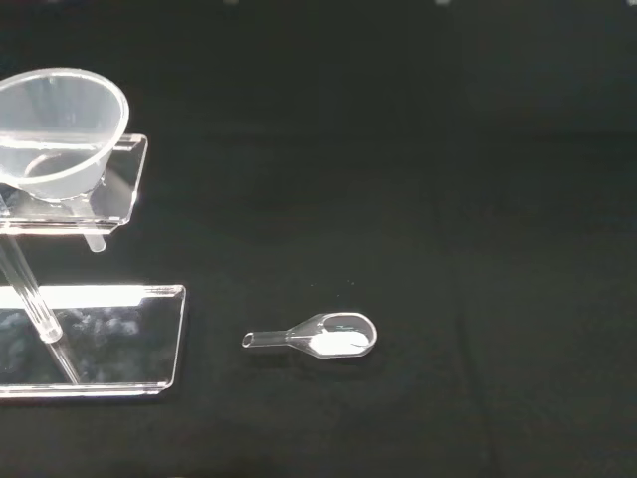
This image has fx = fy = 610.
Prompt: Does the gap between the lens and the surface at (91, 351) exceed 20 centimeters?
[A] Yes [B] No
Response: [A] Yes

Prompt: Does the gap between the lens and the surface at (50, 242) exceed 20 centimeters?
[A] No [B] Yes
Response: [B] Yes

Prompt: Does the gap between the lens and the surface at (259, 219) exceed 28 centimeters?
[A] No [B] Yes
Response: [B] Yes

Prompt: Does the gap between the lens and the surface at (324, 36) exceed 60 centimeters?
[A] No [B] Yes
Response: [B] Yes

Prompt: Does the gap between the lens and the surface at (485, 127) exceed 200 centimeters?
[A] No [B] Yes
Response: [A] No

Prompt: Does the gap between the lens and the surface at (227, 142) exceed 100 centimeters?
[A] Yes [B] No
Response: [B] No

